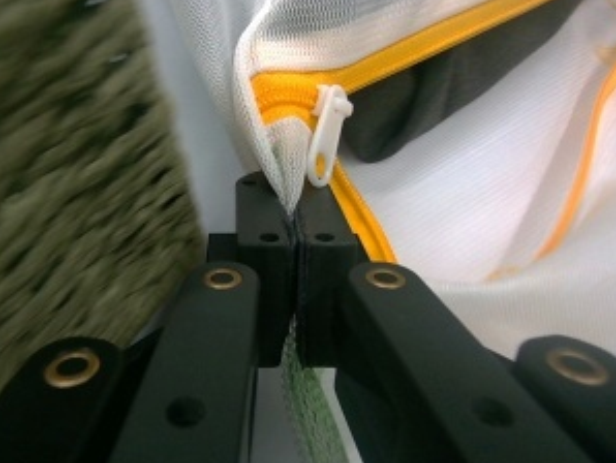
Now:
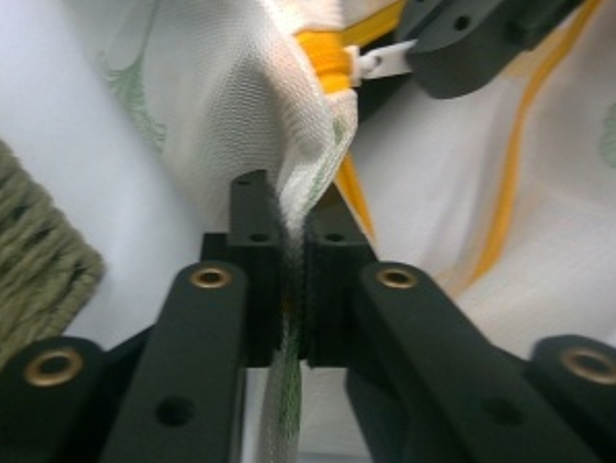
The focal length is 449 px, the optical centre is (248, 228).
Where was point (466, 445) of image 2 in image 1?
on the gripper
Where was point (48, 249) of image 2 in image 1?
[172, 216]
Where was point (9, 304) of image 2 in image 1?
[127, 273]
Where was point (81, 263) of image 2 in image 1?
[192, 234]
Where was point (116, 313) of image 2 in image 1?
hidden
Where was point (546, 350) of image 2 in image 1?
on the gripper
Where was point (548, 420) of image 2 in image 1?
on the gripper
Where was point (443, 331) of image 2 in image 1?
on the gripper
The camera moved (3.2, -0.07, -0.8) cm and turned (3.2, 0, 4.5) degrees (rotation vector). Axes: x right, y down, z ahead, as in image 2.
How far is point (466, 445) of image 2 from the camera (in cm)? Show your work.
Match in image 1: it moves with the camera, so can't triangulate
Depth by eye ~ 4.2 cm
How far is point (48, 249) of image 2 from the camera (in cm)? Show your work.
Match in image 1: (172, 216)
Lens distortion: small
With the camera's turn undone = (172, 216) rotated by (-3.2, 0, -4.5) degrees = (172, 247)
Shift in x = 172 - 48 = 124 px
Pixels from centre = 172 - 248 = -76 px
Depth = (focal length * move right - pixels from centre * move ahead) / shift = (449 * 3.2 - (-76) * (-0.8)) / 124 = (1436.8 - 60.8) / 124 = 1376 / 124 = 11.1 cm
